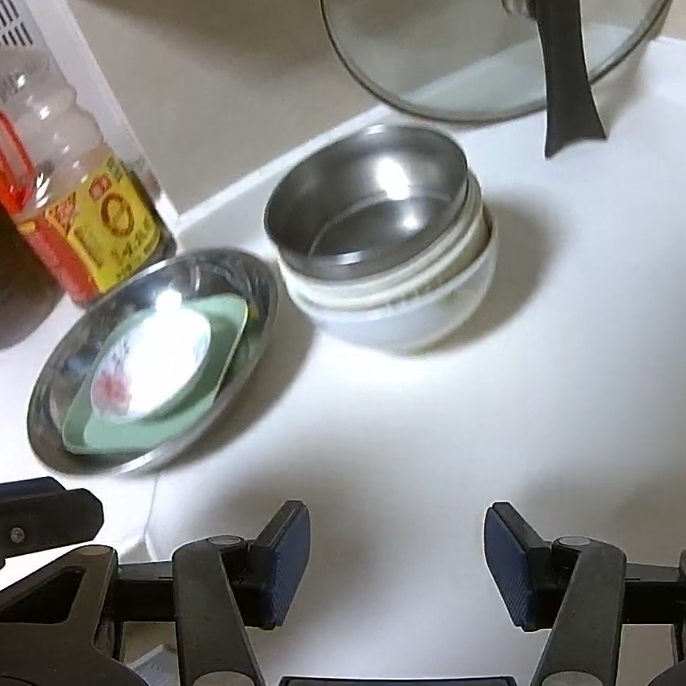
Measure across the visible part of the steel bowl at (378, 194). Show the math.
Actual size: about 11.1 cm
Edge pixels: (278, 248), (464, 155)
Apparent size = sqrt((464 - 278)^2 + (248 - 155)^2) = 208 px
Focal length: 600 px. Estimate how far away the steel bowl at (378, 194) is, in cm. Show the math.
Distance = focal length * actual size / apparent size = 600 * 11.1 / 208 = 32.0 cm
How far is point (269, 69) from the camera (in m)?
0.430
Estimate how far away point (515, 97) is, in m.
0.534
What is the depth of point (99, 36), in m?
0.347
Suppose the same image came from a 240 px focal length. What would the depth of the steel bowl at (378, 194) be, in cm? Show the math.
Distance = focal length * actual size / apparent size = 240 * 11.1 / 208 = 12.8 cm
